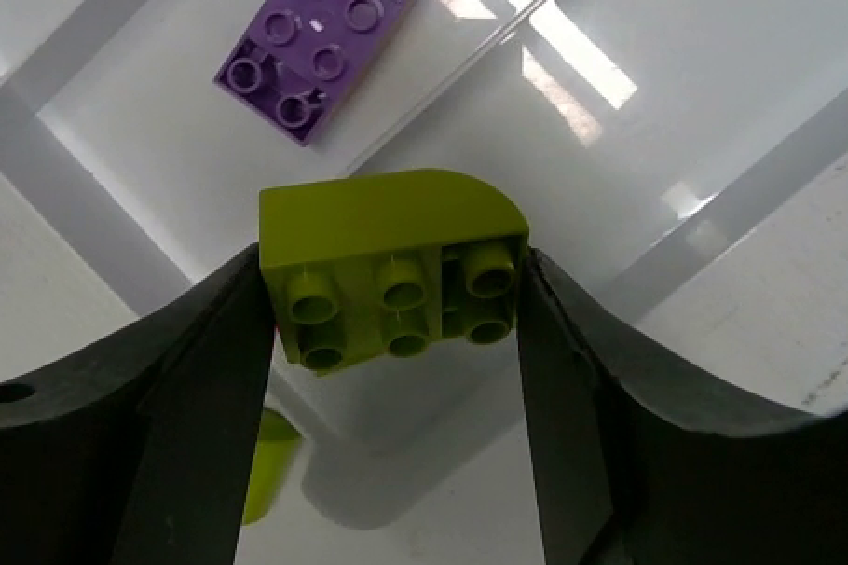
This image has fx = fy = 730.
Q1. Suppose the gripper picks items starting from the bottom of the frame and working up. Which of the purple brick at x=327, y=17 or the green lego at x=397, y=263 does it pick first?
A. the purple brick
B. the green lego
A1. B. the green lego

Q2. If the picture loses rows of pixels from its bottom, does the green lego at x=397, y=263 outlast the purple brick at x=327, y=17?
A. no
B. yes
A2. A. no

